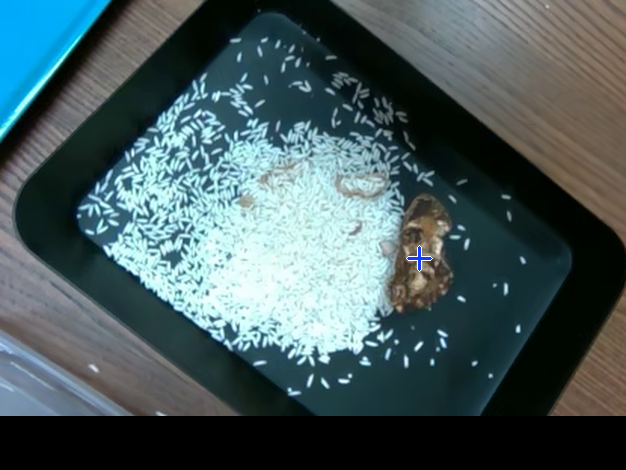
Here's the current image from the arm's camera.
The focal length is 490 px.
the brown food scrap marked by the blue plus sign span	2.3 inches.
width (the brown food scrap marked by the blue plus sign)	1.0 inches.
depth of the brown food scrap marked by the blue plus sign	10.2 inches.
